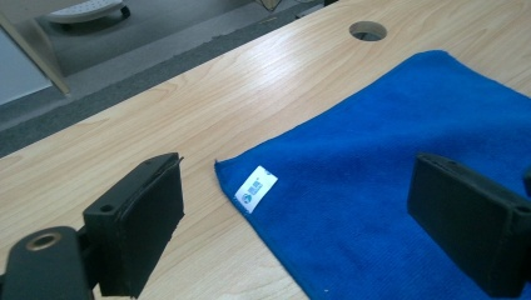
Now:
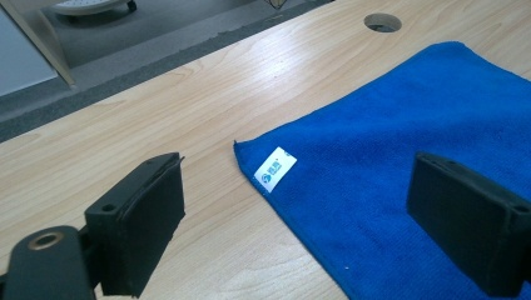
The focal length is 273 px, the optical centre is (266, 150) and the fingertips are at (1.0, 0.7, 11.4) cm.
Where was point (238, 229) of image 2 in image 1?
[218, 251]
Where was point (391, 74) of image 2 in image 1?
[375, 85]
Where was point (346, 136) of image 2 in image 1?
[327, 153]
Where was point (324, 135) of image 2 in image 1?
[306, 152]
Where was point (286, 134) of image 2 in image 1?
[267, 151]
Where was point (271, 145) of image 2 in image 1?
[252, 164]
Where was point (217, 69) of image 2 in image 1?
[201, 83]
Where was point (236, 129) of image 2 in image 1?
[218, 147]
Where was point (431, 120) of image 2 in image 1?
[413, 133]
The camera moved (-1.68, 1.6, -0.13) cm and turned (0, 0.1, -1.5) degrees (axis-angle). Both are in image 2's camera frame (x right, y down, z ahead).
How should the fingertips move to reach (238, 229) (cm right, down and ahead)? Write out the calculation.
In image 1: (218, 251)
Lens distortion: small
With the camera's turn undone = (218, 251) rotated by (0, -0.1, 1.5) degrees = (215, 250)
Disparity in x = 215 - 238 = -23 px
Pixels from centre = 215 - 266 = -51 px
Depth = (focal length * move right - pixels from centre * move ahead) / disparity = (273 * (-1.68) - (-51) * (-0.13)) / (-23) = (-458.64 - 6.63) / (-23) = -465.27 / (-23) = 20.2 cm
Right of the camera = (x - centre x) * depth / focal length = (238 - 266) * 20.2 / 273 = -2.1 cm
Down from the camera = (y - centre y) * depth / focal length = (229 - 150) * 20.2 / 273 = 5.8 cm
From the fingertips = (right, down, depth) - fingertips = (-2.1, 5.8, 20.2) - (1.0, 0.7, 11.4) = (-3.1, 5.1, 8.8) cm
If I closed now, would that point be between the fingertips? no
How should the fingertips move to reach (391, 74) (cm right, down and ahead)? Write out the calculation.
In image 1: (375, 85)
Lens distortion: small
With the camera's turn undone = (375, 85) rotated by (0, -0.1, 1.5) degrees = (376, 88)
Disparity in x = 376 - 391 = -15 px
Pixels from centre = 376 - 266 = 110 px
Depth = (focal length * move right - pixels from centre * move ahead) / disparity = (273 * (-1.68) - 110 * (-0.13)) / (-15) = (-458.64 - (-14.3)) / (-15) = -444.34 / (-15) = 29.6 cm
Right of the camera = (x - centre x) * depth / focal length = (391 - 266) * 29.6 / 273 = 13.6 cm
Down from the camera = (y - centre y) * depth / focal length = (74 - 150) * 29.6 / 273 = -8.2 cm
From the fingertips = (right, down, depth) - fingertips = (13.6, -8.2, 29.6) - (1.0, 0.7, 11.4) = (12.6, -8.9, 18.2) cm
If I closed now, would that point be between the fingertips? no
